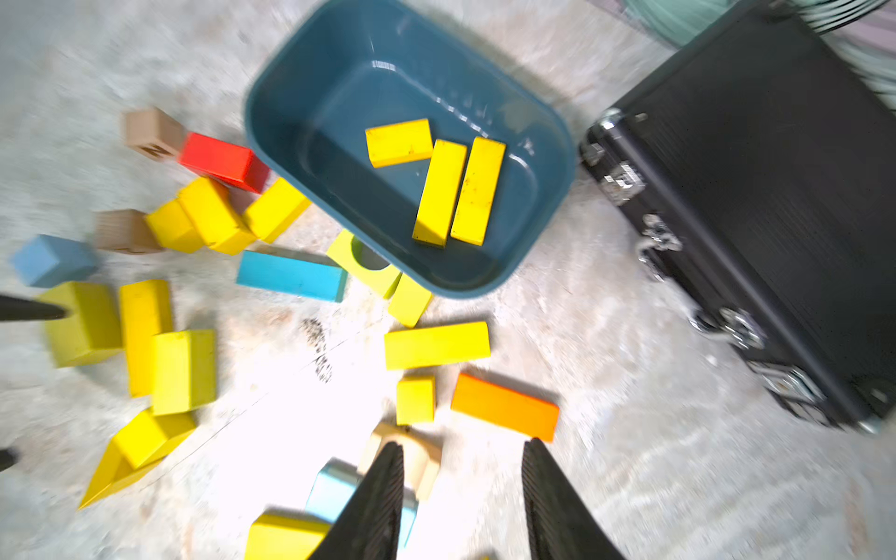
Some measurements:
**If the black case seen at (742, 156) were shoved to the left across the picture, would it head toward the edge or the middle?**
The middle

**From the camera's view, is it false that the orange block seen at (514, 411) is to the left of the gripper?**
Yes

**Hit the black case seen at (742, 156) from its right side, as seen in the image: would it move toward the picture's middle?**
Yes

